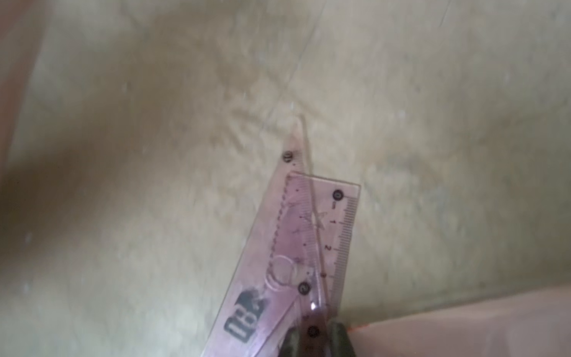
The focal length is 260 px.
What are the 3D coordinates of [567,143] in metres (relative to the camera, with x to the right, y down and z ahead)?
(0.105, -0.012, 0.086)

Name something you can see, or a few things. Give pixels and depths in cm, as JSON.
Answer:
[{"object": "ruler", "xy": [338, 229], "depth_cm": 9.6}]

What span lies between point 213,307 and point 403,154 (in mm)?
92

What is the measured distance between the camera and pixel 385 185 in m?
0.096

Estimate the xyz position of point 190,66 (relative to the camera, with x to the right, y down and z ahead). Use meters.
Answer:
(-0.041, -0.046, 0.122)

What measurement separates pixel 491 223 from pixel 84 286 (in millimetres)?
161

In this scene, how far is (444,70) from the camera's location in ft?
0.328

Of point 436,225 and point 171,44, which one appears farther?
point 171,44

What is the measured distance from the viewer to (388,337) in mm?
86

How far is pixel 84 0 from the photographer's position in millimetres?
140

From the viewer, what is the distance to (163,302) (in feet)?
0.343

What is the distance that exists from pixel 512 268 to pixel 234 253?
0.335 feet

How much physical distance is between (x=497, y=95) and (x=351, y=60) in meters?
0.058

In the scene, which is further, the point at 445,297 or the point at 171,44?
the point at 171,44

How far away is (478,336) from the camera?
80 mm

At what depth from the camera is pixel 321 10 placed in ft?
0.378

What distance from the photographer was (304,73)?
0.111 m
